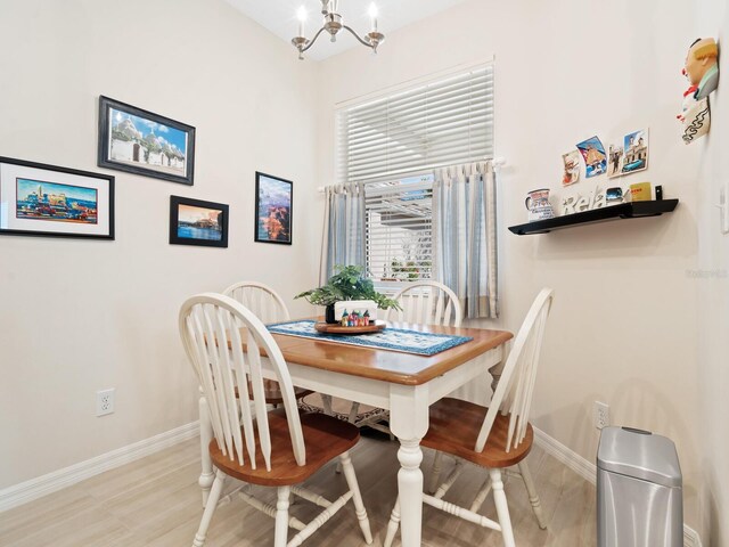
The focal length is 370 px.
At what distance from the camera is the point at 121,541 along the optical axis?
4.74 ft

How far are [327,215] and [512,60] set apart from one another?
5.84 ft

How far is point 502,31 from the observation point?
2.50 m

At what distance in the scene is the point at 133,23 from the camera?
82.8 inches

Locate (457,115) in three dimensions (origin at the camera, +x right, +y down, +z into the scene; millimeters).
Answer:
(694, -1179, 2756)

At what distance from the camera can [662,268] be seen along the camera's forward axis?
1.53 meters

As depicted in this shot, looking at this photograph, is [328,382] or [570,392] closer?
[328,382]

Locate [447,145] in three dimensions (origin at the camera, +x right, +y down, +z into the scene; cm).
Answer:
(63, -97, 280)

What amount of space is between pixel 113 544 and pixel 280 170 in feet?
8.32

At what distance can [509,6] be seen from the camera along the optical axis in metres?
2.46

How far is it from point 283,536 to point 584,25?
105 inches

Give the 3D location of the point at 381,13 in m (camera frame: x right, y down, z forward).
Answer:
(0.13, -1.98, 2.80)

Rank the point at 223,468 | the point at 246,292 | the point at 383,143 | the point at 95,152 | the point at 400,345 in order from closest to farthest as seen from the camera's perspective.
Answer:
the point at 223,468
the point at 400,345
the point at 95,152
the point at 246,292
the point at 383,143

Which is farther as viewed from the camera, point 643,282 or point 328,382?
point 643,282

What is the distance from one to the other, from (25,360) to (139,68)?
1661mm

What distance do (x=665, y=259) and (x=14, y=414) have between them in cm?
293

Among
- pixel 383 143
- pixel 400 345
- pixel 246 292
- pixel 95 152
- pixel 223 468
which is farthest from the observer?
pixel 383 143

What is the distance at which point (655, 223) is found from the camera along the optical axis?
1.55 metres

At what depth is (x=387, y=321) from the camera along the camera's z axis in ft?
6.75

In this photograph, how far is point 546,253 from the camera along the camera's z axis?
2199 mm

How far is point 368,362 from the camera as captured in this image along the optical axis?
3.92 ft

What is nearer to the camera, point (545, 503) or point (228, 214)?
point (545, 503)

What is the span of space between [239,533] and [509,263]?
2.08m
